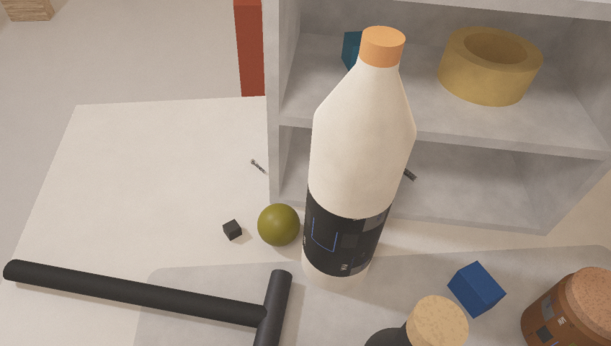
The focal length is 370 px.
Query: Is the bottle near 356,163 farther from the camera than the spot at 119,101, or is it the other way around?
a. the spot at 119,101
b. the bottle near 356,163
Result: a. the spot at 119,101
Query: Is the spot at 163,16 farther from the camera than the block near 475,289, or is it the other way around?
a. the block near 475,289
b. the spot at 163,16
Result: b. the spot at 163,16
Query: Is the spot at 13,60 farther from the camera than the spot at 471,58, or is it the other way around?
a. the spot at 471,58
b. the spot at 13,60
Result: b. the spot at 13,60
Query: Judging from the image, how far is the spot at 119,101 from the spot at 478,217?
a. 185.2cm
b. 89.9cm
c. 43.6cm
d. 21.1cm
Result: a. 185.2cm
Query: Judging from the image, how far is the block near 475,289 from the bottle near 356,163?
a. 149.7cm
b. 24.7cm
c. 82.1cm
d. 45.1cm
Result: b. 24.7cm
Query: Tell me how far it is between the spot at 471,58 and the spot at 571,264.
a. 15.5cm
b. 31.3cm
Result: b. 31.3cm
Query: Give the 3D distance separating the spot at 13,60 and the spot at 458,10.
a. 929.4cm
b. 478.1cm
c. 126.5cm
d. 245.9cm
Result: d. 245.9cm
